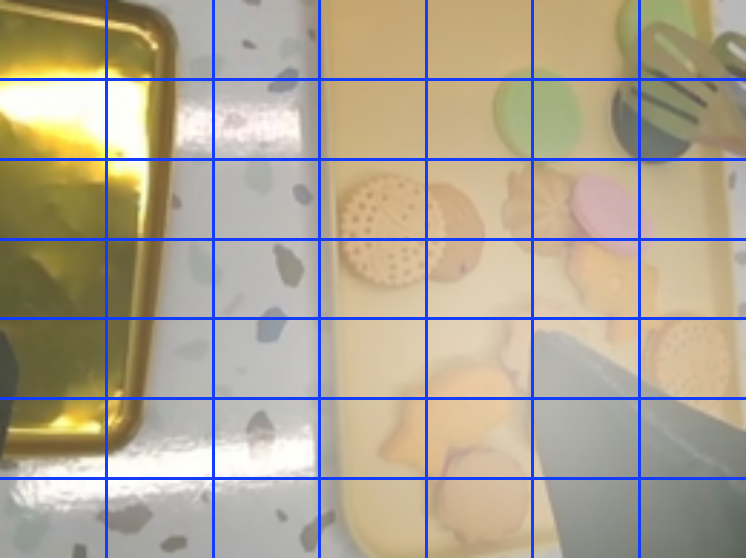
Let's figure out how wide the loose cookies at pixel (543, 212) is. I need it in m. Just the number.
0.031

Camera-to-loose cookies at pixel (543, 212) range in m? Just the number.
0.420

